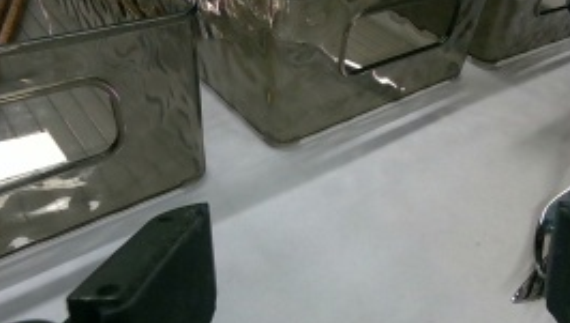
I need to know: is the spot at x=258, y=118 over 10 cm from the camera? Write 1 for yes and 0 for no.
1
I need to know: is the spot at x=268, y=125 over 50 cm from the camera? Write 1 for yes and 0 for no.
0
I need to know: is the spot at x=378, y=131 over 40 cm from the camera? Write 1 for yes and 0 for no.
0
